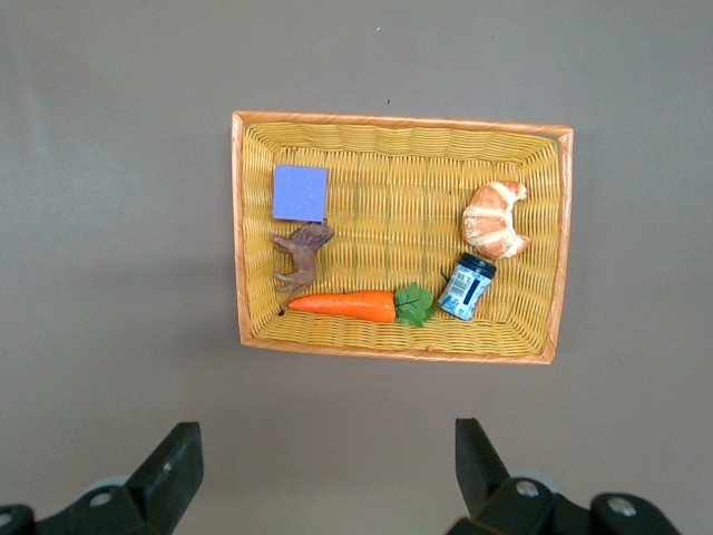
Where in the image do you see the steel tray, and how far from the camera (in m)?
This image doesn't seem to have a steel tray in it.

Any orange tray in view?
yes

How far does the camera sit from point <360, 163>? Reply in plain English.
The depth of point <360, 163> is 0.553m.

